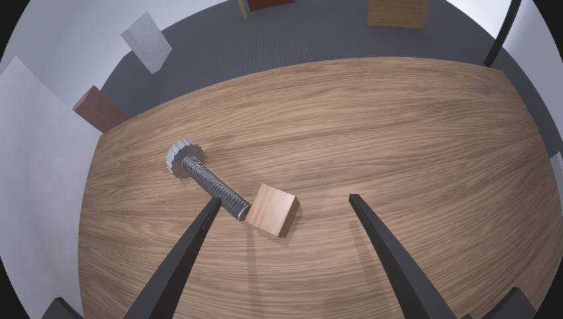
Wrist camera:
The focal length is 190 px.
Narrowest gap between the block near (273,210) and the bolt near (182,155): 5mm
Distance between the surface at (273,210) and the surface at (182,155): 121mm
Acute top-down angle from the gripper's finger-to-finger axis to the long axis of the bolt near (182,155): 37 deg
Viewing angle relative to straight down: 27 deg
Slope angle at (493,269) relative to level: 0 deg
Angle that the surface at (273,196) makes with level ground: 0 deg
